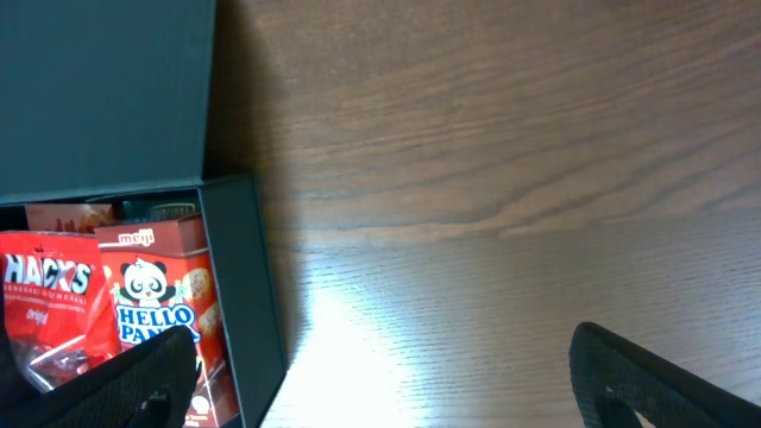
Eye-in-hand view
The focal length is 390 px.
The gripper should back off from the lid at (107, 60); which way should it move sideways? Return JSON. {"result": "right"}
As the frame is displayed, does the red packet at (60, 315) sit down or up from the lid at (107, 60)? Return JSON. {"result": "down"}
As seen in the picture, which way should the gripper move horizontally to make room between itself and the red packet at (60, 315)? Return JSON. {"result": "right"}
